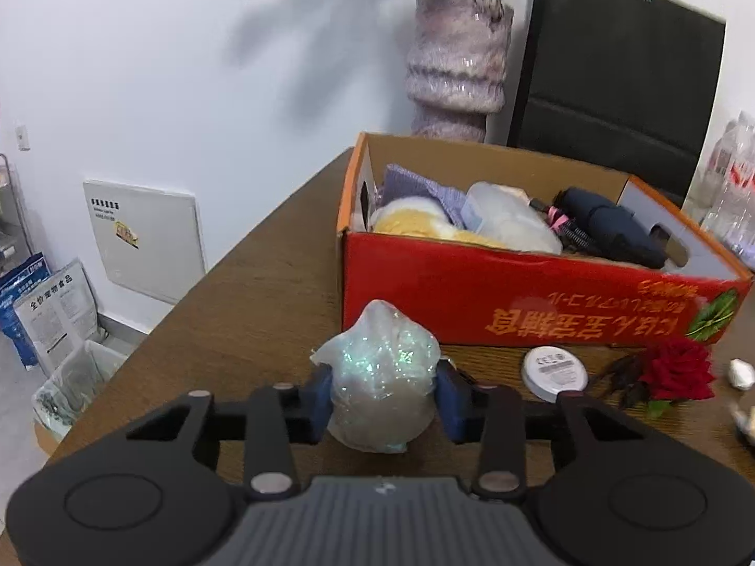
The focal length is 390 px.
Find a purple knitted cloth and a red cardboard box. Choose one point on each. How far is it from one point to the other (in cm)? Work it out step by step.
Purple knitted cloth: pixel (403, 182), depth ≈ 30.2 cm
Red cardboard box: pixel (475, 294), depth ≈ 21.2 cm
Difference across the image ≈ 9.1 cm
Depth difference = 30.2 − 21.2 = 9.0 cm
Distance = √(difference across the image² + depth difference²) = √(9.1² + 9.0²) = 12.8 cm
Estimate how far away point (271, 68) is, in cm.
56.9
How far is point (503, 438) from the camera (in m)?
0.07
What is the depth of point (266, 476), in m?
0.06
